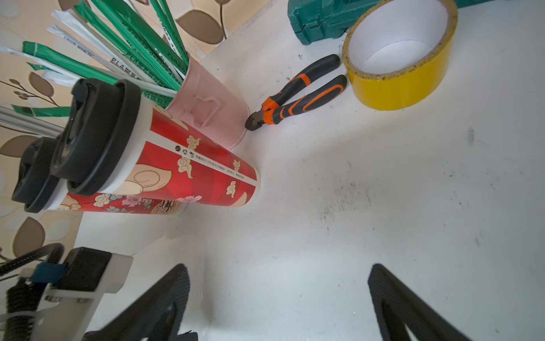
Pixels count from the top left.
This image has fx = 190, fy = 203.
Q1. If you cropped inward from the right edge of this photo, which would be cut off first, the black lid at x=89, y=149 or the pliers at x=275, y=111?
A1. The pliers

Q2. If the yellow tape roll at x=396, y=49 were pulled directly toward the pliers at x=275, y=111, would it move to the right or left in the image?
A2. Left

Q3. Were the yellow tape roll at x=396, y=49 dragged directly away from the gripper, would it drift right or left in this view?
A3. Right

Q4. Which direction should the yellow tape roll at x=396, y=49 be pushed, toward the camera or away from the camera, so it ends up the same distance from the lens as the black lid at x=89, y=149?
A4. Toward the camera

Q5. If you had to nudge the black lid at x=89, y=149 out of the gripper's reach, which direction, right or left, in the camera frame would you nudge it?
A5. Left

Q6. Suppose a lens blur is added that grows stronger with distance from the camera. Which of the pliers at x=275, y=111 or the black lid at x=89, y=149 would be less blurred?
A6. The black lid

